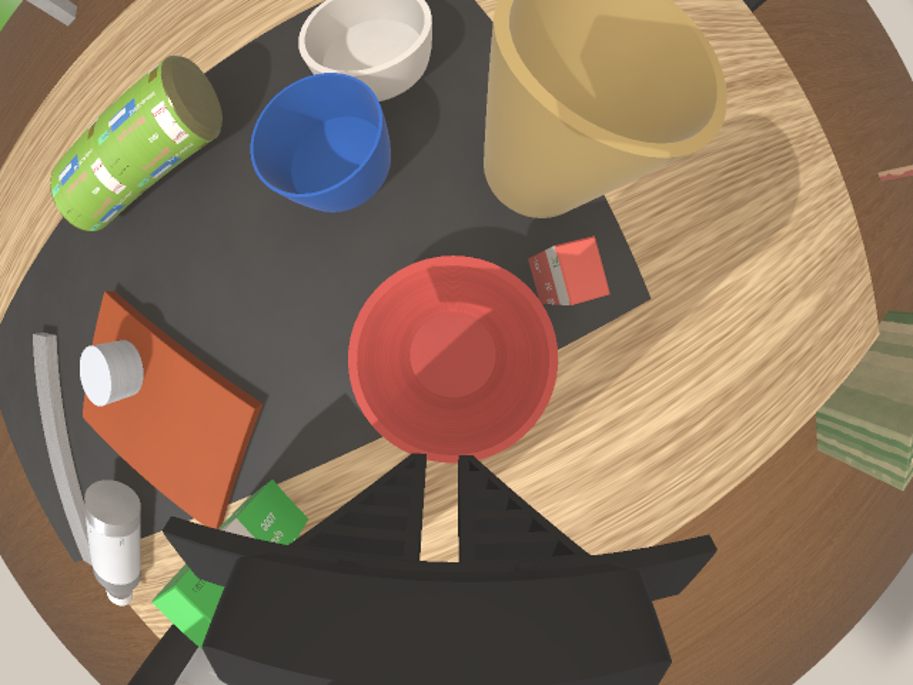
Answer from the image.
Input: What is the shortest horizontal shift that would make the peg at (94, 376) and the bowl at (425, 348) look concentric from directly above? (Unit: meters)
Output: 0.23
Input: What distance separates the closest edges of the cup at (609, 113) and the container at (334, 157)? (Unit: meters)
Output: 0.05
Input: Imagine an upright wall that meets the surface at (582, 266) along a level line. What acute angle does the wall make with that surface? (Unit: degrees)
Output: 90
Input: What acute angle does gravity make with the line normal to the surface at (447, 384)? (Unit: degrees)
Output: 0
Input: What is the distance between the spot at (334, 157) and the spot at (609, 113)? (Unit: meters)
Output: 0.15
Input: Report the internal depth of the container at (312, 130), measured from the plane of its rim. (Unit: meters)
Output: 0.04
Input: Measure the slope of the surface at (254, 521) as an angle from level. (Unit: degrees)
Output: 90
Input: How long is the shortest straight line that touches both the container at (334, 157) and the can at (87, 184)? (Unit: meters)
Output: 0.05
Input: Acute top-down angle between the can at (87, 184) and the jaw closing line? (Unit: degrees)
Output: 24
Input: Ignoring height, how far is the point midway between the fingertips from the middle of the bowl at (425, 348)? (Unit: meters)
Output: 0.02
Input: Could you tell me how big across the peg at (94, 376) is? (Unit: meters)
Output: 0.04
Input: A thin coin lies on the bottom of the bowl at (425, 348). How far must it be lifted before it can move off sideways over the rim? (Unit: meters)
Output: 0.03
